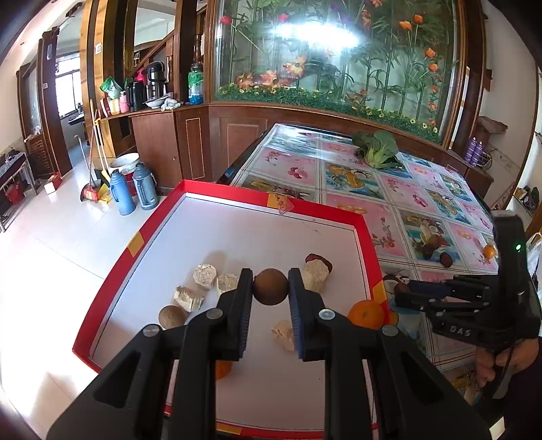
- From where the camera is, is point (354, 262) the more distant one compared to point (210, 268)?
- yes
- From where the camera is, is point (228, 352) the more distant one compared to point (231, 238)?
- no
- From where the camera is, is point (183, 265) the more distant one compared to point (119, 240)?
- no
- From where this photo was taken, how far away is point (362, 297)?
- 7.8 inches
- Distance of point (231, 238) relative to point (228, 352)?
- 7.2 inches
